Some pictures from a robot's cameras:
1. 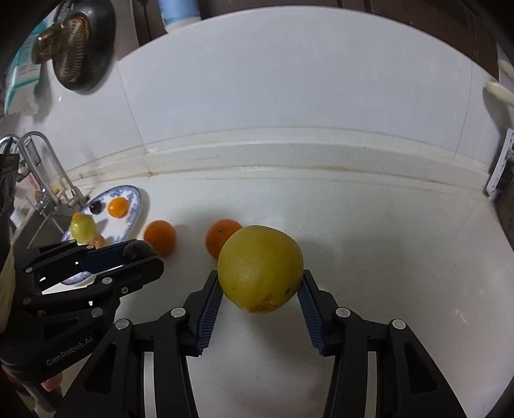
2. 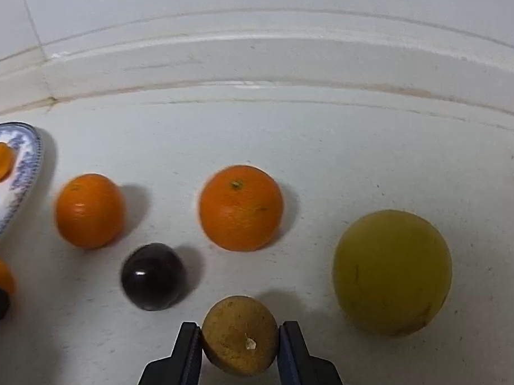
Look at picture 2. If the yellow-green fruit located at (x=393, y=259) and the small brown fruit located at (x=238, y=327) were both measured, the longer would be the yellow-green fruit.
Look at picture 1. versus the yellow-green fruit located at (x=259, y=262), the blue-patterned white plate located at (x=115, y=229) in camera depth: farther
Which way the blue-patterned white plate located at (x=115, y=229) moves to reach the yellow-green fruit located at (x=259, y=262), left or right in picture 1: right.
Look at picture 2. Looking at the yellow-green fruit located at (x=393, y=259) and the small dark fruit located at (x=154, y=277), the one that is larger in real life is the yellow-green fruit.
